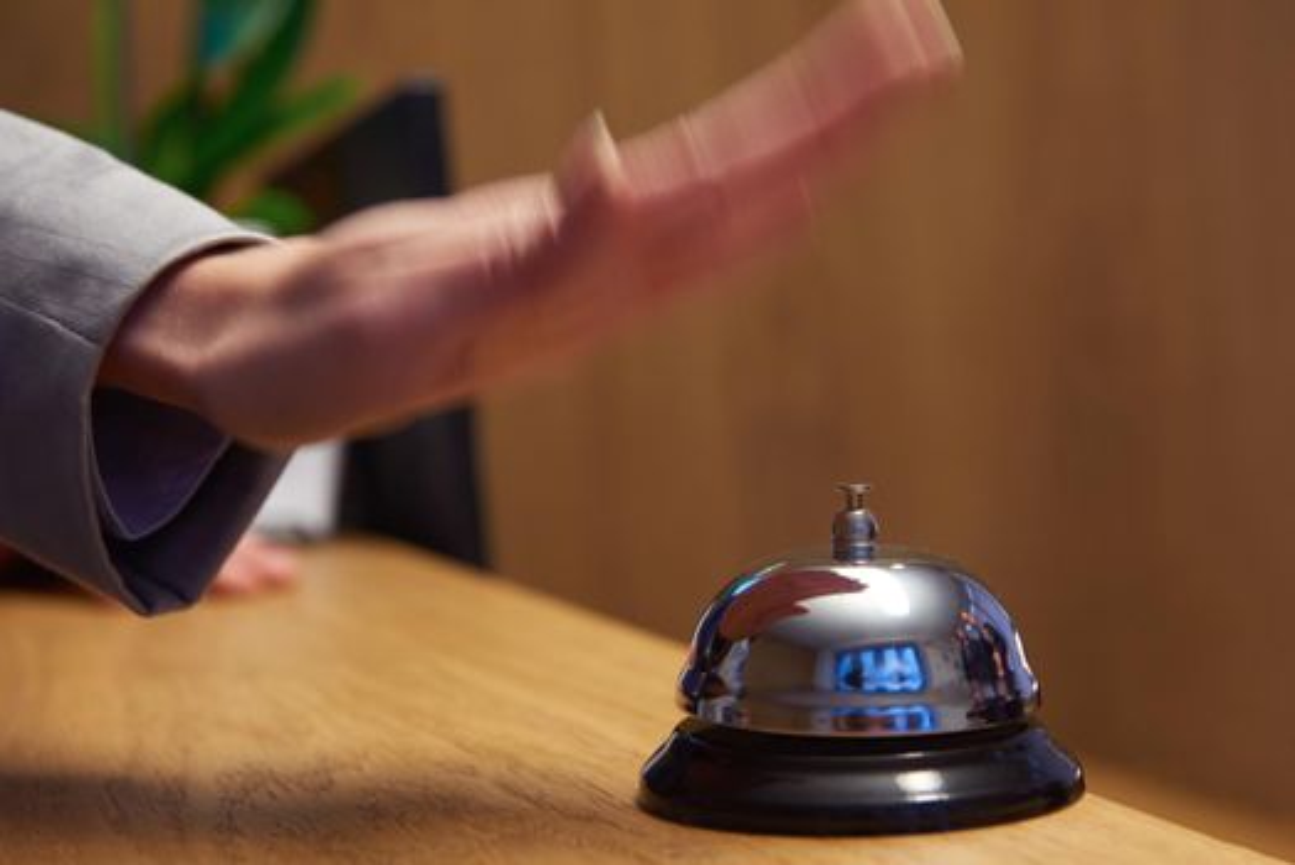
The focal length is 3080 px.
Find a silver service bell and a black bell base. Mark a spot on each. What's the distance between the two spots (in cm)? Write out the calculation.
Silver service bell: at (858, 698), depth ≈ 59.1 cm
Black bell base: at (856, 779), depth ≈ 59.3 cm
Gap across the image ≈ 1.6 cm
Depth gap = 59.3 - 59.1 = 0.2 cm
Total distance = sqrt(gap across the image^2 + depth gap^2) = sqrt(1.6^2 + 0.2^2) = 1.6 cm
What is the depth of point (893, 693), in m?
0.592
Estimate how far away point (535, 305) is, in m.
0.618
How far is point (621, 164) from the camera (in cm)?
60.8
